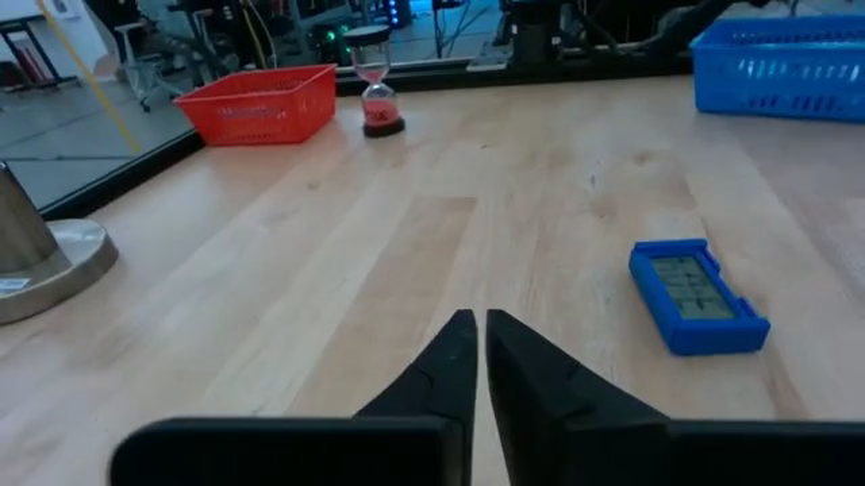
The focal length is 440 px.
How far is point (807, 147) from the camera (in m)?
0.310
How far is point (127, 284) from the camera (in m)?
0.286
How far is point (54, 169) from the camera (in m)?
3.035
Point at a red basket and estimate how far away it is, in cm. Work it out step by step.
Location: (262, 107)
Edge pixels: (187, 115), (335, 101)
Apparent span = √((335 − 187)² + (115 − 101)²) = 149 px
Real span ≈ 16.0 cm
Depth = focal length × real span ÷ apparent span = 440 × 16.0 ÷ 149 = 47.2 cm
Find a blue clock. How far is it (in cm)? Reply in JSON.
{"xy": [710, 323], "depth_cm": 17.4}
